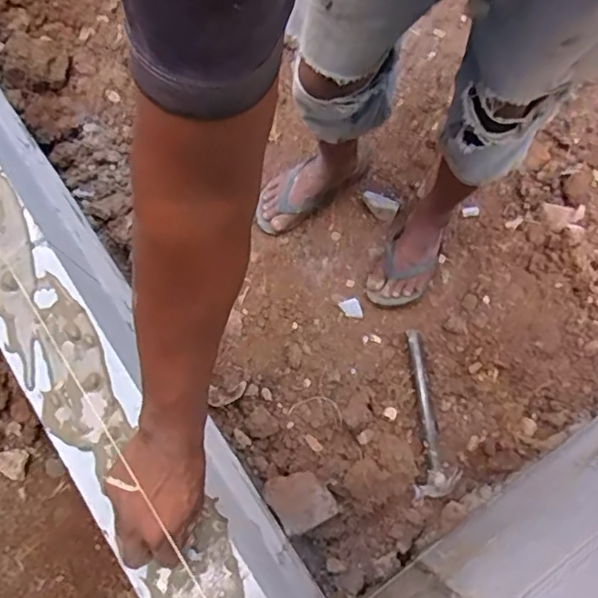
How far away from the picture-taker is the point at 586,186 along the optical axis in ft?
4.217

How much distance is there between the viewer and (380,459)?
1047 millimetres

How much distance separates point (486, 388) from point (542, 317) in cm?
18.5

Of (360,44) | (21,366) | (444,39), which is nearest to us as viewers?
(21,366)

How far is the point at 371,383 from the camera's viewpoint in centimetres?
111.4

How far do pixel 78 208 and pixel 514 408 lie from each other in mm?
973

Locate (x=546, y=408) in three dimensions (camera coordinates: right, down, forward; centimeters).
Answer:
(48.8, 21.5, 114.3)

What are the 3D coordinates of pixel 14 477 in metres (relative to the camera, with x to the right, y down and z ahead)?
(-0.531, 0.334, 1.082)

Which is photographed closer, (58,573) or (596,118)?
(58,573)

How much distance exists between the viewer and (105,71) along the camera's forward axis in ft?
4.271

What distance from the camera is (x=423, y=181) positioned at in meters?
1.233

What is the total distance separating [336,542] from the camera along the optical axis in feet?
3.580

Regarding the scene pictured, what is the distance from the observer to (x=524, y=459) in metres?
1.076

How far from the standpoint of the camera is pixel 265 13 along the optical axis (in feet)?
0.916

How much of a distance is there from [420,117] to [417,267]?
337mm

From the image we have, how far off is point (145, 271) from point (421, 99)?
102.3 centimetres

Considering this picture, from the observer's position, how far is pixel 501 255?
119.5cm

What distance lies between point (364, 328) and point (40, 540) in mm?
712

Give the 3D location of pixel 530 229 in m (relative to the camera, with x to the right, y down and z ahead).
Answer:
(0.487, -0.146, 1.220)

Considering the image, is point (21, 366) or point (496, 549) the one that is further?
point (496, 549)

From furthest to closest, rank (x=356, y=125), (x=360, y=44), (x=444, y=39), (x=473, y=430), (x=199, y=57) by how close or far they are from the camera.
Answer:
1. (x=444, y=39)
2. (x=473, y=430)
3. (x=356, y=125)
4. (x=360, y=44)
5. (x=199, y=57)

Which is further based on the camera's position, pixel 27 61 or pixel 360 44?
pixel 27 61

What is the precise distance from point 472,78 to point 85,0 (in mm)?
1020
